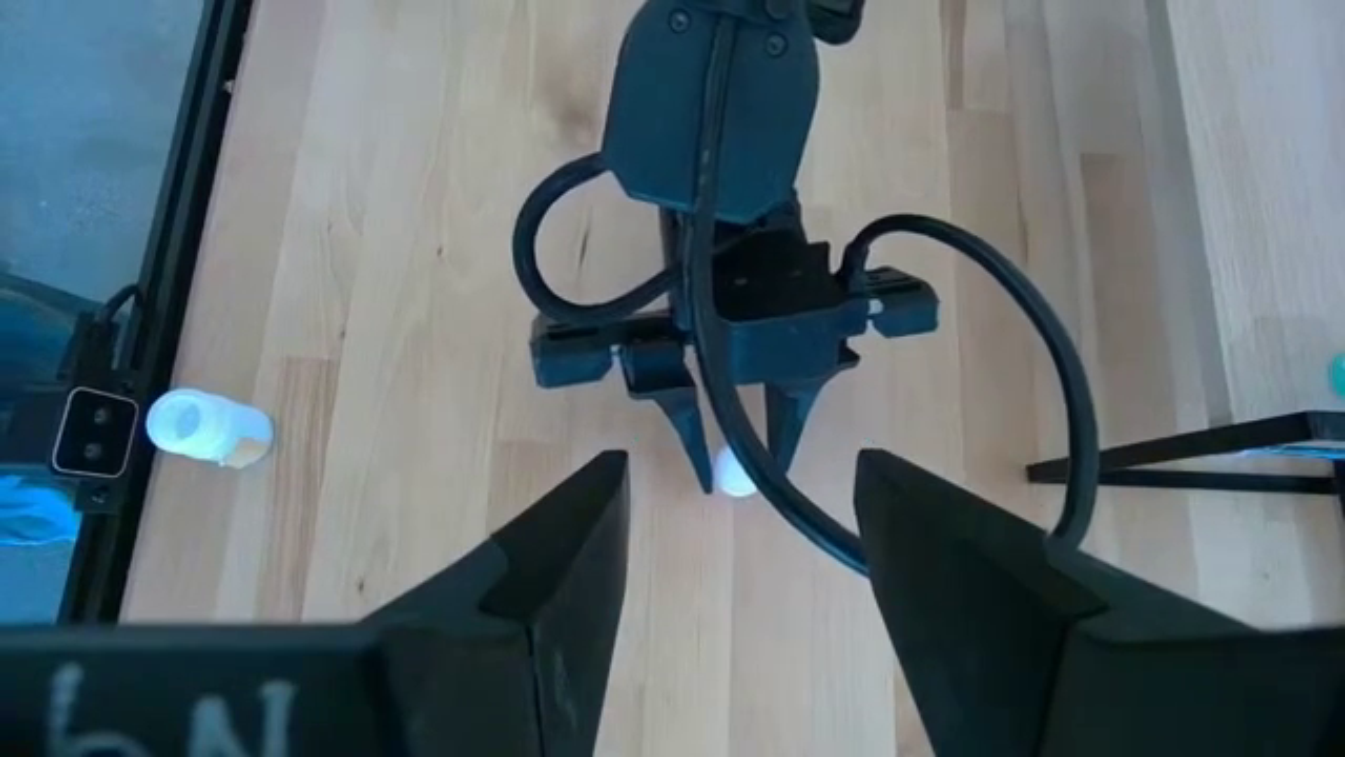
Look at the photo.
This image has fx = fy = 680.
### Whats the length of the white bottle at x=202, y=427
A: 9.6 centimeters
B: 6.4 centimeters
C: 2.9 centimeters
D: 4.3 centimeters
B: 6.4 centimeters

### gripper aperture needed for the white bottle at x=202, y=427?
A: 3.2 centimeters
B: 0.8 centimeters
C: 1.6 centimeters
A: 3.2 centimeters

